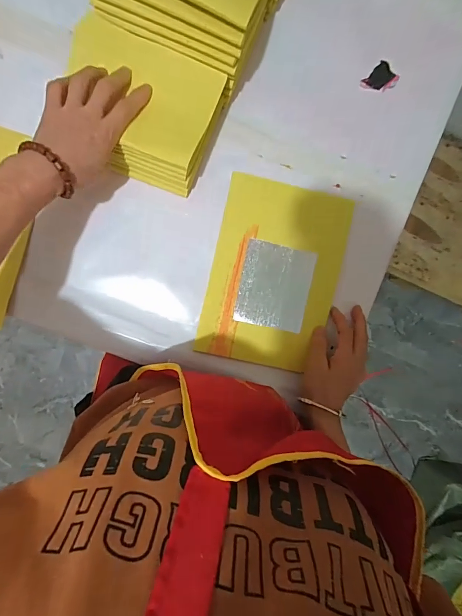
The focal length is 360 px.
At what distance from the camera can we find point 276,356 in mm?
451

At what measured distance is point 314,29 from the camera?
0.45m

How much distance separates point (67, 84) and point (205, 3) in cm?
15.3

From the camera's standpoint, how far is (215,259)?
1.452 ft

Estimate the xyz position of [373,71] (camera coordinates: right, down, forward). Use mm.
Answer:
(182, -302, 455)

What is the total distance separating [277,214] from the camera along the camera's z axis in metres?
0.44

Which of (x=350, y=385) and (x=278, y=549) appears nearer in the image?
(x=278, y=549)

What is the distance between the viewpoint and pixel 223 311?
44.1cm

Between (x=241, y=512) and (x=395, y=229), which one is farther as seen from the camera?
(x=395, y=229)

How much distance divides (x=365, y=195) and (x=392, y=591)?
408 mm

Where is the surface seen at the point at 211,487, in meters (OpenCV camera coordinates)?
(-0.011, 0.098, 0.193)

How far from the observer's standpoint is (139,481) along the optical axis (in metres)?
0.18

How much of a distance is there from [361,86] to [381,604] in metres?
0.52

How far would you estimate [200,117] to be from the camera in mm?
392

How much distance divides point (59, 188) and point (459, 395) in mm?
1734

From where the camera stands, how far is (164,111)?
0.39 meters

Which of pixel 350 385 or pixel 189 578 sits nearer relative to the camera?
pixel 189 578

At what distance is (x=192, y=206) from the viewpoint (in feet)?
1.46

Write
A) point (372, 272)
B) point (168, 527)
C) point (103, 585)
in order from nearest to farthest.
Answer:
point (103, 585)
point (168, 527)
point (372, 272)

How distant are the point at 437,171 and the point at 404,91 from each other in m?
1.00

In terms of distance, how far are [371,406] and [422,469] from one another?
0.33m

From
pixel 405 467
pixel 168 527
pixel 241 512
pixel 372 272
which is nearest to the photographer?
pixel 168 527

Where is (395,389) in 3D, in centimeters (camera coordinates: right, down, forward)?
(65.9, 32.7, 142.6)
